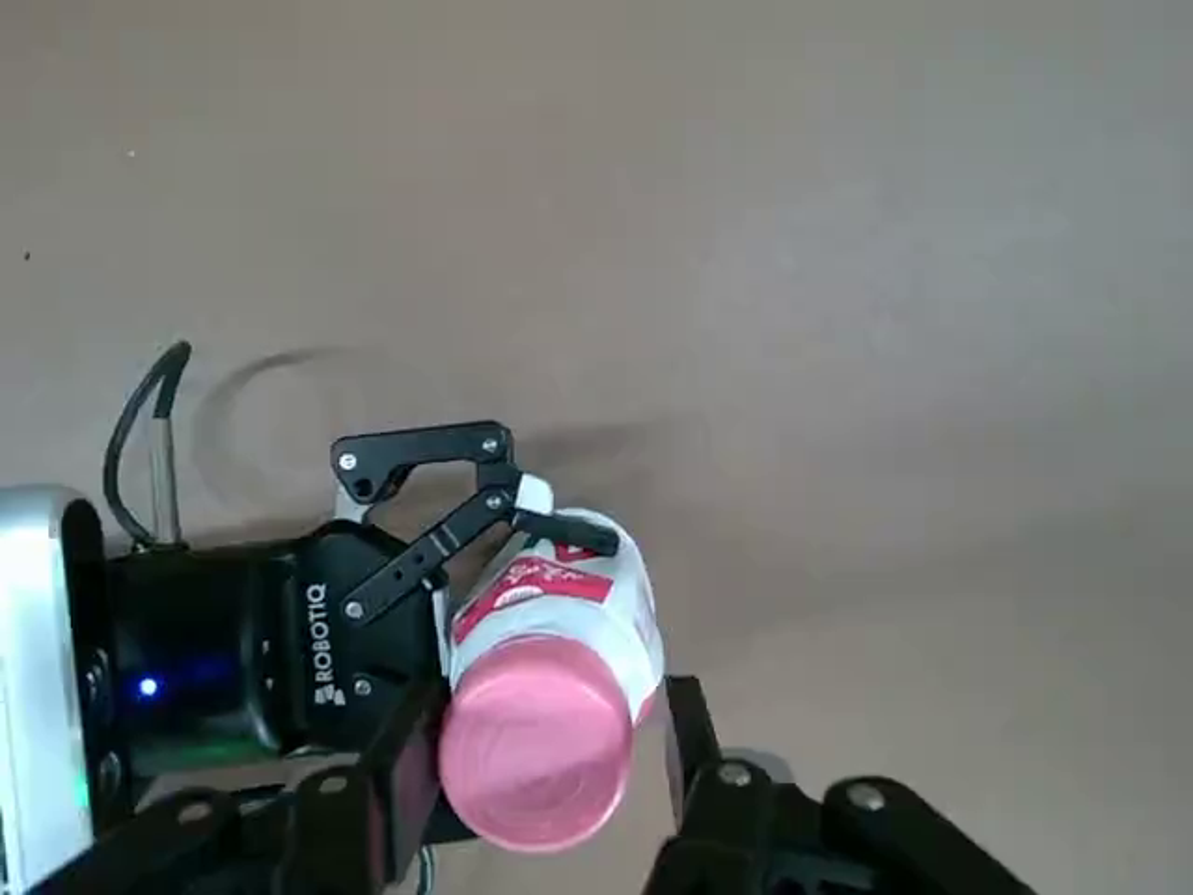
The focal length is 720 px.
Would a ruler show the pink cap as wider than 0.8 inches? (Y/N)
Y.

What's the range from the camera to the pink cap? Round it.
6 inches.

